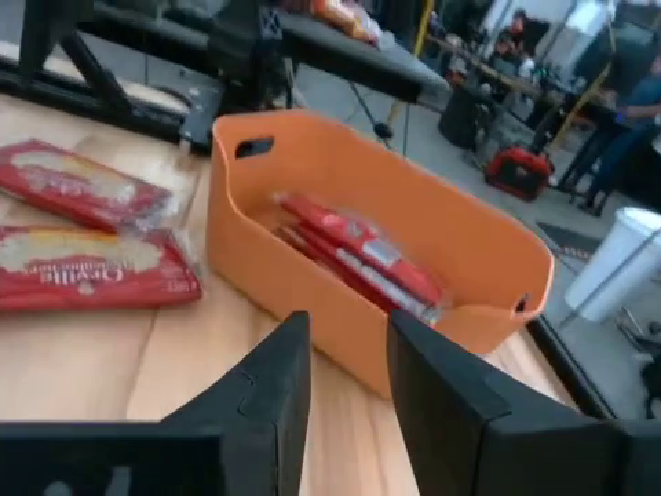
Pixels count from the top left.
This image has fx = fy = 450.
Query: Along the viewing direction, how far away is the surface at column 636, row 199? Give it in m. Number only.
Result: 4.374
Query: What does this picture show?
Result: A gripper's two dark fingers point toward an orange bin holding red packets, with more red packets lying on a wooden table beside it.
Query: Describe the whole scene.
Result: An orange bin with red packets inside sits on a light wooden surface, and two more red packets lie to its left. The dark fingers of a gripper are in the foreground. Behind the table is a blurry, cluttered workspace with equipment, a white bin and people.
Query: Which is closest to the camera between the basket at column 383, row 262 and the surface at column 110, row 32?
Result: basket at column 383, row 262
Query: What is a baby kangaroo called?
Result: A joey
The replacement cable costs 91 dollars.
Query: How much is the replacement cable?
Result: 91 dollars
